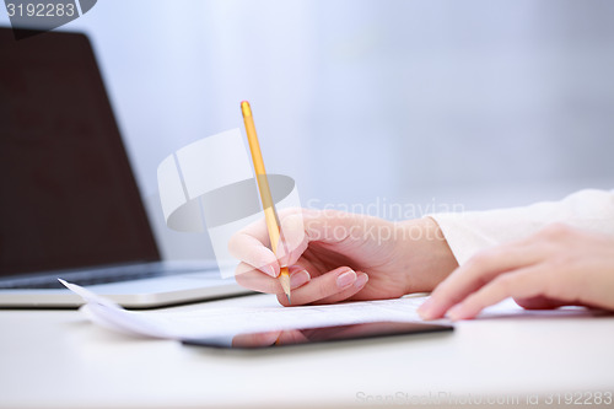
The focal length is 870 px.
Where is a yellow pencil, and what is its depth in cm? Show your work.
Position in the image: (263, 189)
Edges: (243, 101), (290, 302)
Span in pixels = √((290 − 243)² + (302 − 101)²) = 206 px
Actual span ≈ 14.6 cm
Distance from the camera = focal length × actual span / span in pixels = 870 × 14.6 / 206 = 61.7 cm
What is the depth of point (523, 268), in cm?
51.1
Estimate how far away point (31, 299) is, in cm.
66.8
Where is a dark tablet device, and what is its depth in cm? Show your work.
Position in the image: (318, 335)
Edges: (183, 343), (451, 326)
Span in pixels = √((451 − 183)² + (343 − 326)²) = 269 px
Actual span ≈ 14.2 cm
Distance from the camera = focal length × actual span / span in pixels = 870 × 14.2 / 269 = 45.9 cm
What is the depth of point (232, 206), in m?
0.76
